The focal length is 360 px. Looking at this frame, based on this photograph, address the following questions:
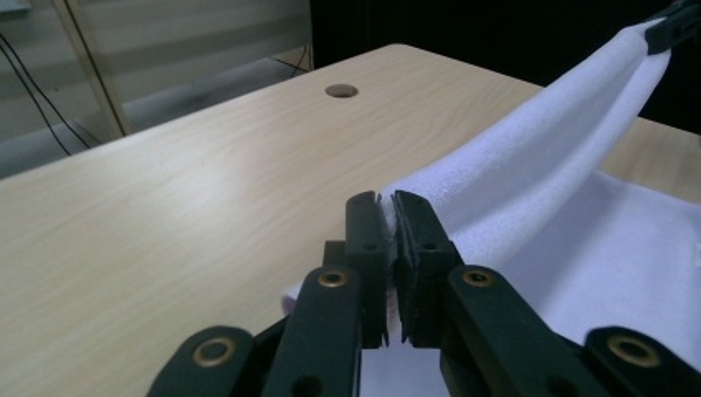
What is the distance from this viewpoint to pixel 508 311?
62mm

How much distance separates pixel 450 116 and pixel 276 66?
1928 mm

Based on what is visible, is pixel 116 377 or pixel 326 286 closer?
pixel 326 286

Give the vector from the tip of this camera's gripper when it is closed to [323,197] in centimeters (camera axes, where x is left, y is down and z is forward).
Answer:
(3.7, -0.9, 24.0)

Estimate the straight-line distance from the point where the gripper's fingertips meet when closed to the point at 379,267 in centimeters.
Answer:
3.5

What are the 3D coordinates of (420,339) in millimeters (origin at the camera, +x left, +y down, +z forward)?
(-16, 33, 84)

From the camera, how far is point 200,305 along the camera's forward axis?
0.855 ft

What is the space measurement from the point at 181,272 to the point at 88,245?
89 mm

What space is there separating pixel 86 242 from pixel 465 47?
105.4cm

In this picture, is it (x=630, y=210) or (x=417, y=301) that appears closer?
(x=417, y=301)

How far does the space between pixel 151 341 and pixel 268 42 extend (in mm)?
1769

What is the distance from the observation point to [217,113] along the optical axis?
0.47 metres

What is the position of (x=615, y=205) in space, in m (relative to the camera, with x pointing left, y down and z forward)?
(-0.263, 0.007, 0.353)

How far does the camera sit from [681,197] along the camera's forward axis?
1.231 ft

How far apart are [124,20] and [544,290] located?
1504mm

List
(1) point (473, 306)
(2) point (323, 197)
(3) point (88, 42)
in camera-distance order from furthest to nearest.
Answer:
(3) point (88, 42) → (2) point (323, 197) → (1) point (473, 306)

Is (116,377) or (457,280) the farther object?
(116,377)

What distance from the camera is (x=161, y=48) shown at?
1373 millimetres

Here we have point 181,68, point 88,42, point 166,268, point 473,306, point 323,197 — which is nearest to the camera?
point 473,306

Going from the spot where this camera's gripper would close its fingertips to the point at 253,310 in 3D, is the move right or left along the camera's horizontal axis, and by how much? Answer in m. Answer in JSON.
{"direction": "left", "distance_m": 0.080}

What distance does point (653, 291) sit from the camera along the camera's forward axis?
276 millimetres

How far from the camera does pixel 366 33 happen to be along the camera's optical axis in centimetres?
125.8

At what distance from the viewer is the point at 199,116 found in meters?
0.46

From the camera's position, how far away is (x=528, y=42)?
92.2cm

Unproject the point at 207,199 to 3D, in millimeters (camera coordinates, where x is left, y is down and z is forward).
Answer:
(138, 0, 346)

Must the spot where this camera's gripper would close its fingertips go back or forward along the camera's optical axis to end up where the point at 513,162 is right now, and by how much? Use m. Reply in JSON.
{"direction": "forward", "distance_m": 0.050}

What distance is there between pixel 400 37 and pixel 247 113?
2.892 feet
